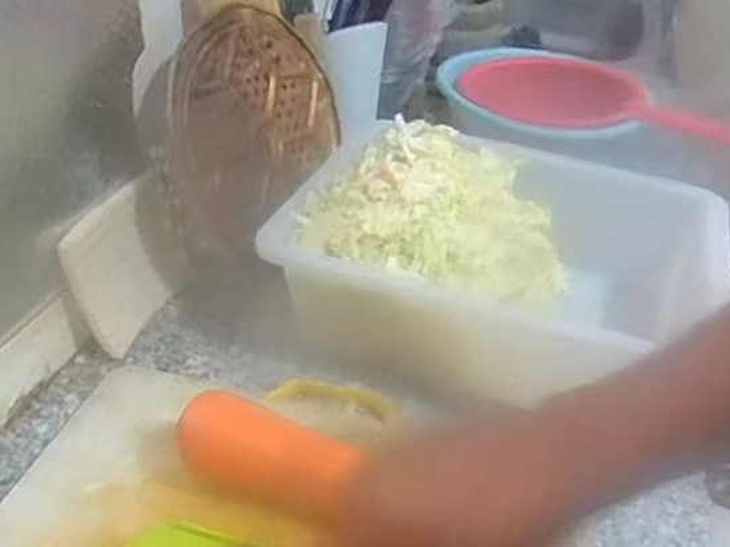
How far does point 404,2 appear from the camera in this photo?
0.912 metres

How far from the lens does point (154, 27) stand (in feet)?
2.066

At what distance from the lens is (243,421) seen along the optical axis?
1.589ft

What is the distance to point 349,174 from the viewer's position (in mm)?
671

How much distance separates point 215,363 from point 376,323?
13.8cm

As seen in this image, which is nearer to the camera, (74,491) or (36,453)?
(74,491)

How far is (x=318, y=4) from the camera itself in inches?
36.09

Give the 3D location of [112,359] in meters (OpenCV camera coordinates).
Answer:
(-0.208, 0.071, 0.637)

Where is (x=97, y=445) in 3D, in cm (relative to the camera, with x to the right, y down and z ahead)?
(-18.6, 12.0, 54.1)

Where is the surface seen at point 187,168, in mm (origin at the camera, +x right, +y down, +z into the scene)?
(-155, -92, 672)

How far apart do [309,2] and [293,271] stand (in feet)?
1.359

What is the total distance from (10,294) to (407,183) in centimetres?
32.5

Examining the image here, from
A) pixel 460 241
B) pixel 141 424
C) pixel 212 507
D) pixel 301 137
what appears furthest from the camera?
pixel 301 137

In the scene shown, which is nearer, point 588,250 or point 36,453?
point 36,453

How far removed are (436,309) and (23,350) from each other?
0.311m

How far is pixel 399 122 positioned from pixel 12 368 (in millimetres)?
400

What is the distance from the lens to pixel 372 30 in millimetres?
815

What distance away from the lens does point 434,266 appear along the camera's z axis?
1.944 feet

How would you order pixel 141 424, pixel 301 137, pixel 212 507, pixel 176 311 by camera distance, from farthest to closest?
pixel 301 137, pixel 176 311, pixel 141 424, pixel 212 507

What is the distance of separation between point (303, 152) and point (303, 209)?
0.137 meters

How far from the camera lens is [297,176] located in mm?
745

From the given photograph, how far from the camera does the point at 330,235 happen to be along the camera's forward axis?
60.4cm
